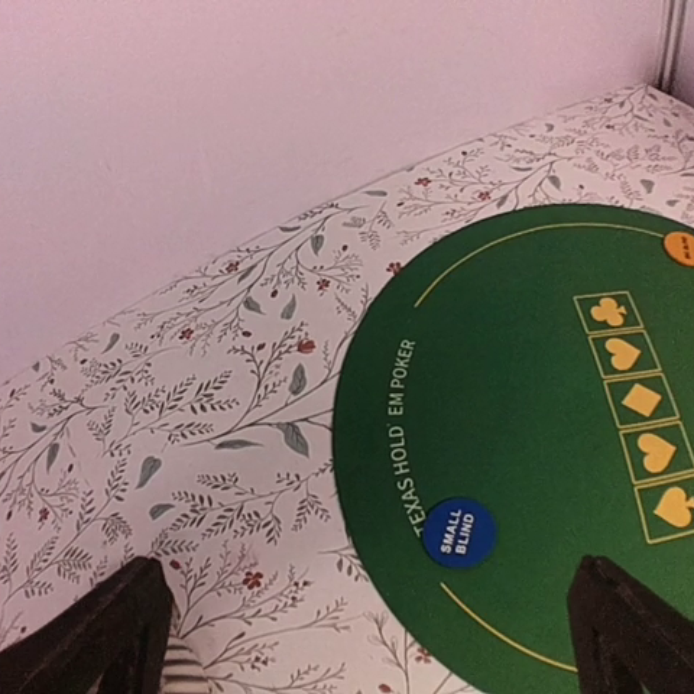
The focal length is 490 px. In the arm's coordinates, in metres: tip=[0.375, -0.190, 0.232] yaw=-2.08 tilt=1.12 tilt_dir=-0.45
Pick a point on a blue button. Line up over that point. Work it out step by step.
Blue button: at (460, 528)
Where the gripper would land: (414, 644)
Offset right in the picture ≈ 0.033 m
Offset up in the picture ≈ 0.076 m
Picture right, in the arm's axes = (cos(yaw), sin(yaw)) = (cos(-2.08), sin(-2.08)) = (-0.487, -0.873)
Picture up, in the arm's axes = (-sin(yaw), cos(yaw)) = (0.873, -0.487)
Move = offset right · picture right + offset up · picture up = 0.033 · (-0.487, -0.873) + 0.076 · (0.873, -0.487) = (0.050, -0.066) m
Target = tip + move = (0.375, -0.190) + (0.050, -0.066) = (0.425, -0.256) m
Distance to move = √(0.050² + (-0.066)²) = 0.083 m
Already lined up (within 0.02 m)? 0.083 ≥ 0.02, so no
